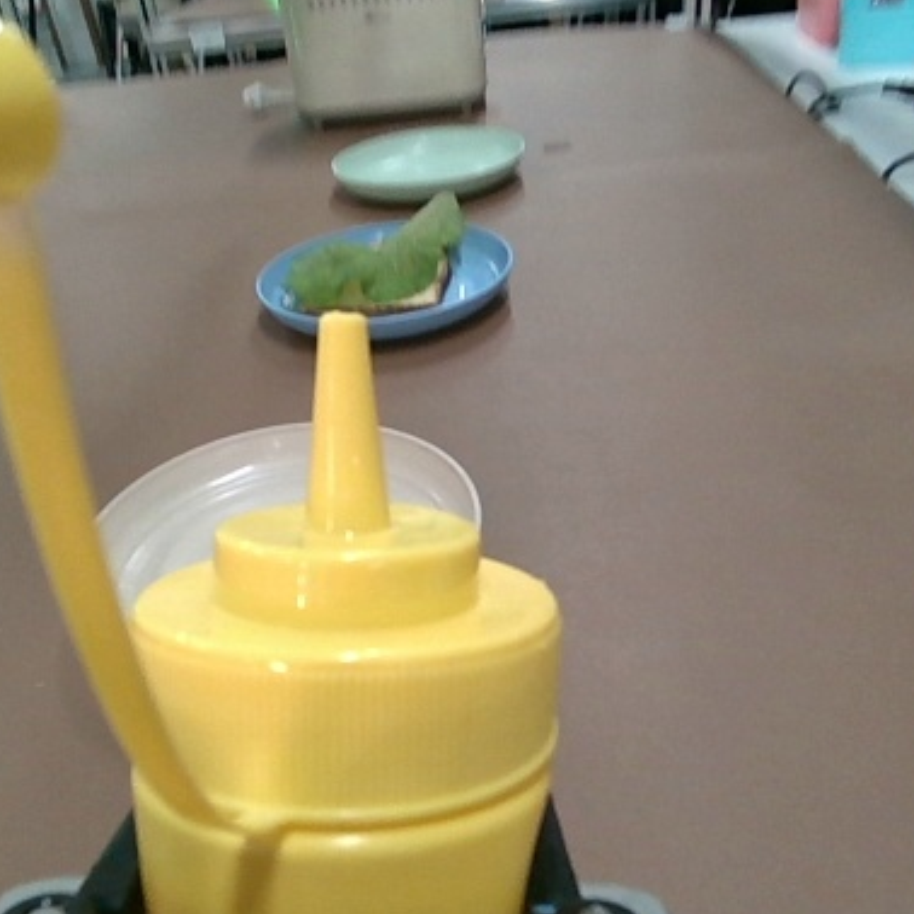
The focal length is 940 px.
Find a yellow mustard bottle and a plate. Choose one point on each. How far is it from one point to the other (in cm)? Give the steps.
Yellow mustard bottle: pixel (351, 673), depth: about 10.0 cm
Plate: pixel (412, 165), depth: about 97.8 cm
Offset across the image: about 36.6 cm
Depth offset = 97.8 - 10.0 = 87.8 cm
Distance = sqrt(offset across the image^2 + depth offset^2) = sqrt(36.6^2 + 87.8^2) = 95.1 cm
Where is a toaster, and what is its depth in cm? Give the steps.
Location: (385, 35)
Opposite edges: (286, 49), (483, 24)
Apparent span = sqrt((483 - 286)^2 + (49 - 24)^2) = 199 px
True span: about 24.7 cm
Distance from the camera = focal length * true span / apparent span = 940 * 24.7 / 199 = 116.7 cm
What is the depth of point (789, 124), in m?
1.00
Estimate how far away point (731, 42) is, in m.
1.39
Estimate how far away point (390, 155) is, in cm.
100.1
